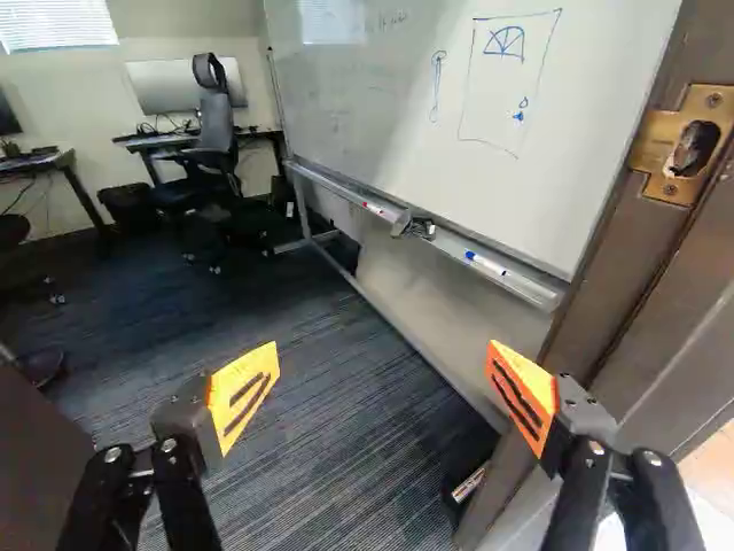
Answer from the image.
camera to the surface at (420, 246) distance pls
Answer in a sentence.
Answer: It's about 45.4 inches away.
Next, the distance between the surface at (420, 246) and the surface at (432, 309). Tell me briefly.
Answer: Roughly 11.1 inches.
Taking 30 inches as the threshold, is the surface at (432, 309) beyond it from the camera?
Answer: yes
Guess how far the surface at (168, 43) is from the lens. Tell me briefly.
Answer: Looks like 83.8 inches.
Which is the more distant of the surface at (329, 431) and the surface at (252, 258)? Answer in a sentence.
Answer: The surface at (252, 258) lies farther out.
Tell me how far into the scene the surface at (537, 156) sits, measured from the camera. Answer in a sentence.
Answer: I'd say 21.0 inches.
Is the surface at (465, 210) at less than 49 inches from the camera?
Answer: yes
